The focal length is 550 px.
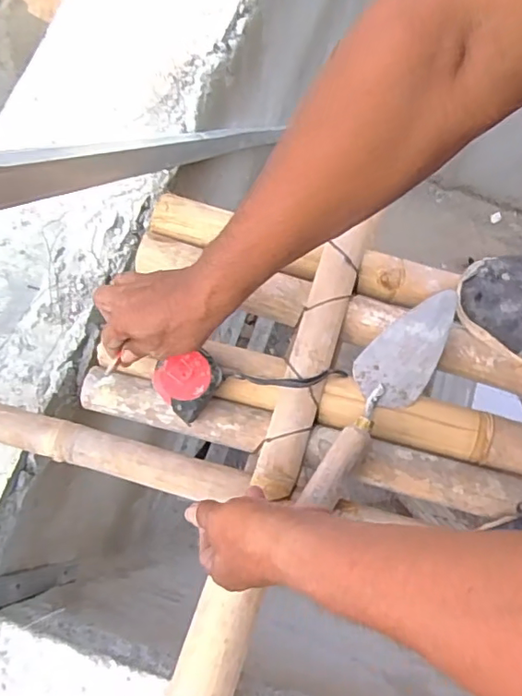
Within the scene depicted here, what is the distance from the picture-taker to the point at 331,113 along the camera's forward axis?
32.9 cm

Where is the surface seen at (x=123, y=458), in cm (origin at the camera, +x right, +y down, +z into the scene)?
(-14.3, 11.4, 57.1)

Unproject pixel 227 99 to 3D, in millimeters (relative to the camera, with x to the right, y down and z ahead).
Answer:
(-56, -413, 914)

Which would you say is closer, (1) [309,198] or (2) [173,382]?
(1) [309,198]

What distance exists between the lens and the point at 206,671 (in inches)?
21.49

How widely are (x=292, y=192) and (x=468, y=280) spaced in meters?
0.309

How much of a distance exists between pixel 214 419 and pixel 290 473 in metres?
0.097

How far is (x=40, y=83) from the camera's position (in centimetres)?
147.4

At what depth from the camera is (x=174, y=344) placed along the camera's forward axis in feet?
1.574

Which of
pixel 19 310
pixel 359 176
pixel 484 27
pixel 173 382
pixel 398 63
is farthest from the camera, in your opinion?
pixel 19 310

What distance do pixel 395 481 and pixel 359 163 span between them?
0.348m

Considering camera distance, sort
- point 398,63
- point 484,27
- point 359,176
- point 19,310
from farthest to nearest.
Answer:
point 19,310, point 359,176, point 398,63, point 484,27

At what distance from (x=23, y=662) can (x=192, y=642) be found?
0.191m

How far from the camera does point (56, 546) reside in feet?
2.817

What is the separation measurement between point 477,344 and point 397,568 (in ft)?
1.216

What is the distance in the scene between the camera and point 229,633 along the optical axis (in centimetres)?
55.5

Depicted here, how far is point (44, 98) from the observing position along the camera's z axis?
4.887ft

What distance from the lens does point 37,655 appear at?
59.5 cm

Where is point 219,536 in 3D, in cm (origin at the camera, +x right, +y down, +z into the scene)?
(-3.0, 13.7, 39.9)

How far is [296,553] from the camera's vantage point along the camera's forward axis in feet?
1.130

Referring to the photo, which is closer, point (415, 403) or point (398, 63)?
point (398, 63)

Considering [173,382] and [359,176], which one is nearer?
[359,176]

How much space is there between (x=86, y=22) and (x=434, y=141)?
1.627 meters
